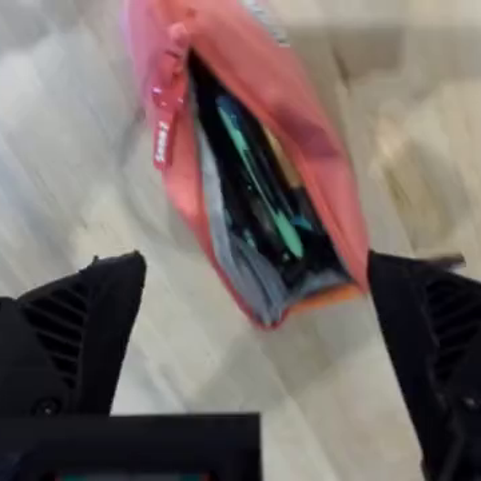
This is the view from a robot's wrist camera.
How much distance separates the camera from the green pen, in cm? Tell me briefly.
The z-distance from the camera to the green pen is 32.4 centimetres.
